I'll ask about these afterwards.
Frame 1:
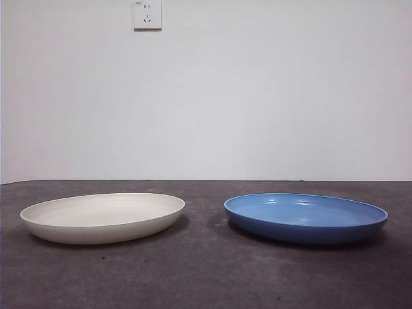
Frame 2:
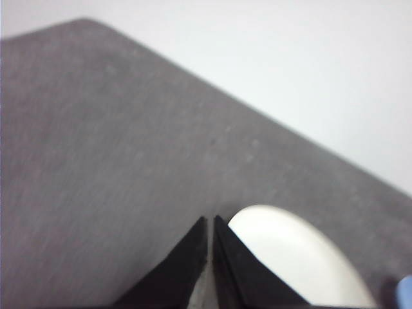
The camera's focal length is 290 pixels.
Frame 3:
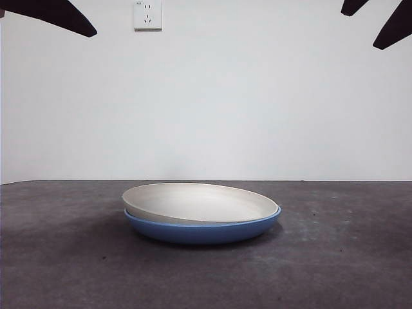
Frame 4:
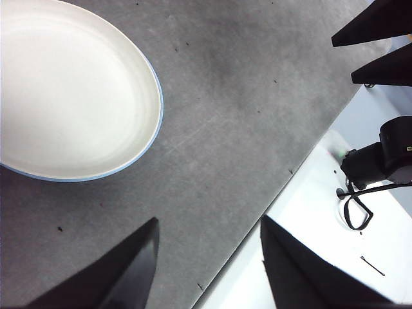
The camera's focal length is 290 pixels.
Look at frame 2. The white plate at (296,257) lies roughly 281 millimeters from the fingertips.
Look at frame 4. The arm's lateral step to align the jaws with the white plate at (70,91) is 152 millimeters left.
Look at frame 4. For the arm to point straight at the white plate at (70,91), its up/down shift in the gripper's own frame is 25 millimeters up.
